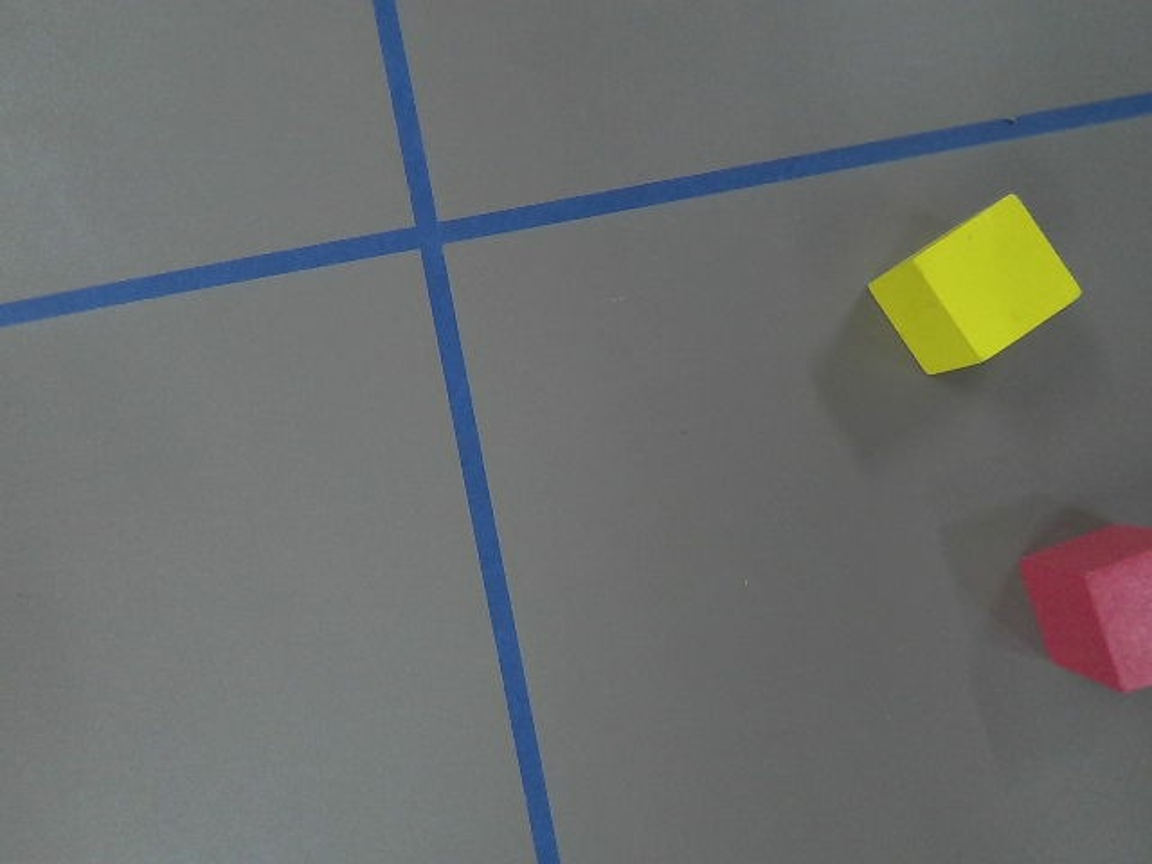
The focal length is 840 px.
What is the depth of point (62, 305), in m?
0.369
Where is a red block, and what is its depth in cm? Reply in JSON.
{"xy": [1089, 584], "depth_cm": 33.1}
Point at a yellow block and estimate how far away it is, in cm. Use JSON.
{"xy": [981, 287], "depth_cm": 32.8}
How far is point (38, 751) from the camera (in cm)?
36.8
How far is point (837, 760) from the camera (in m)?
0.377
